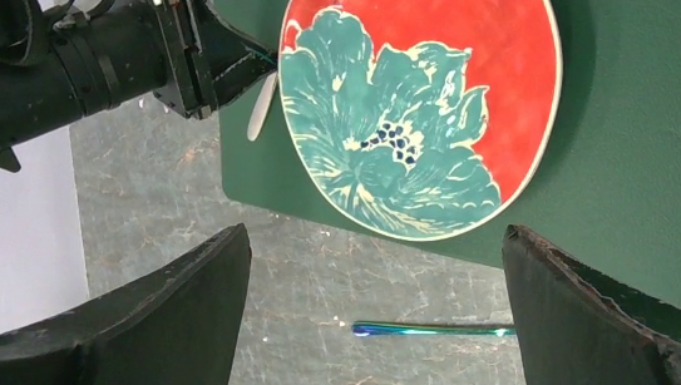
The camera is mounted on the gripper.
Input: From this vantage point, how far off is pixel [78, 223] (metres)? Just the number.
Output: 0.791
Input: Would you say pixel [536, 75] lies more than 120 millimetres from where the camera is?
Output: yes
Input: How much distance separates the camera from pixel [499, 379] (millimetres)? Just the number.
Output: 376
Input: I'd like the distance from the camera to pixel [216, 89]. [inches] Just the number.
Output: 15.5
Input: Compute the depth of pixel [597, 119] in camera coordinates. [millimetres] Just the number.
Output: 300
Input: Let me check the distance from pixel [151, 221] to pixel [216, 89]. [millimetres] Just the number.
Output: 300
